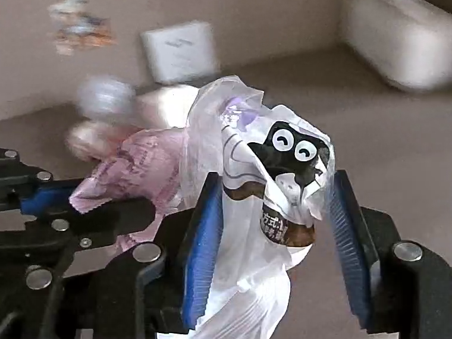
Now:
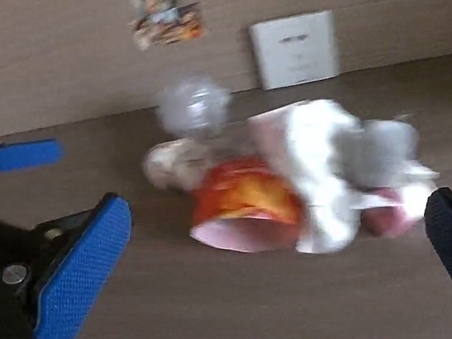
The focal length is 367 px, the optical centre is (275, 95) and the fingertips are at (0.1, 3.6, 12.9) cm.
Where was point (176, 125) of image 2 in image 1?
[93, 113]
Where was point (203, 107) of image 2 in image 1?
[113, 99]
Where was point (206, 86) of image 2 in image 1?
[113, 83]
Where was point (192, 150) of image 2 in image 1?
[102, 127]
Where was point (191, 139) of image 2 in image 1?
[101, 119]
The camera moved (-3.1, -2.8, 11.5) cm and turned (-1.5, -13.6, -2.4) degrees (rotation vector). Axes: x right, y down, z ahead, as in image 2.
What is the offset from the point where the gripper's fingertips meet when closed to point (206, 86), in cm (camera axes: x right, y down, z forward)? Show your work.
Match in image 1: (113, 83)
Lens distortion: too large to triangulate
Depth ≈ 34.2 cm
Right of the camera ≈ -6.6 cm
Down from the camera ≈ -0.9 cm
From the fingertips = (right, down, depth) − fingertips = (-6.6, -0.9, 34.2) − (0.1, 3.6, 12.9) = (-6.7, -4.5, 21.3) cm
Is that point where the fingertips would close? no
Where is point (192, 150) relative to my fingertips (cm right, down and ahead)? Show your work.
Match in image 1: (102, 127)
Lens distortion: large, but it has little effect on this depth
Corrected for the turn = (102, 127) rotated by (1.5, 13.6, 2.4) degrees = (199, 110)
Parallax in y = 110 − 150 = -40 px
Pixels from centre = 110 − 95 = 15 px
Depth = (focal length × move down − pixels from centre × move ahead) ÷ parallax = (367 × (-2.8) − 15 × 11.5) ÷ (-40) = (-1027.6 − 172.5) ÷ (-40) = -1200.1 ÷ (-40) = 30.0 cm
Right of the camera ≈ -7.0 cm
Down from the camera ≈ 4.6 cm
From the fingertips = (right, down, depth) − fingertips = (-7.0, 4.6, 30.0) − (0.1, 3.6, 12.9) = (-7.1, 1.0, 17.1) cm
Is that point where the fingertips would close? no
